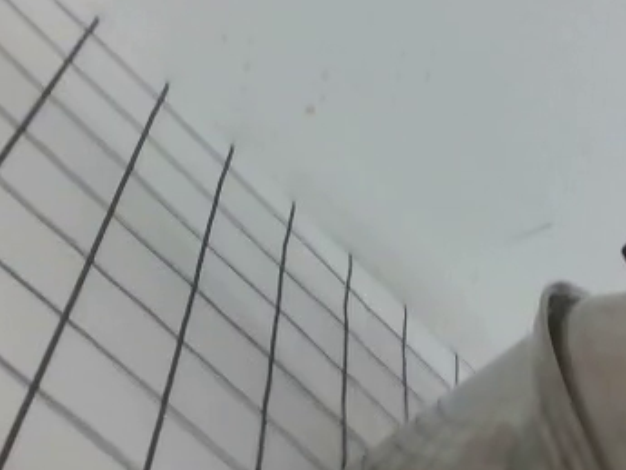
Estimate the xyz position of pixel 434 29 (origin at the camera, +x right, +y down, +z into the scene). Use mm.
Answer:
(64, -109, 575)

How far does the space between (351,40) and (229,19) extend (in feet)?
0.212

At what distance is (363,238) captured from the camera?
0.634 metres

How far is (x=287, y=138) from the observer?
59.7 cm

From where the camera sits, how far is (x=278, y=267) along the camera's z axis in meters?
0.549

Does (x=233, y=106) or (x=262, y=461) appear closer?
(x=262, y=461)

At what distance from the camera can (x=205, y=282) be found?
1.576ft

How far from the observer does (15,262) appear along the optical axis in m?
0.379

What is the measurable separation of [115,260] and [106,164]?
0.058 metres

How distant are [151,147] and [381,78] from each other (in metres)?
0.139

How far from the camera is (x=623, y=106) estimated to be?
23.95 inches

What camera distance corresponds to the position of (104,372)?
0.382m

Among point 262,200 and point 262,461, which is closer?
point 262,461

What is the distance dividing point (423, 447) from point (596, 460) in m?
0.080

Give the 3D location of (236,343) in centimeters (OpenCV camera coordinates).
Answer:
(-3.3, 4.7, 46.9)

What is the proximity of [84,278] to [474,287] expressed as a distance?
31.3 cm

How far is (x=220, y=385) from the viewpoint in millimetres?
438

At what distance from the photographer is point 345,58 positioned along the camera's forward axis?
577mm

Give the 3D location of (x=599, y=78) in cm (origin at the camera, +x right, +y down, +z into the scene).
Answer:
(15.7, -8.6, 59.8)

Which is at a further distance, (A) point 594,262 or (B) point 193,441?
(A) point 594,262

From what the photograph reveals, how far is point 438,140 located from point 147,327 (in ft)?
0.803
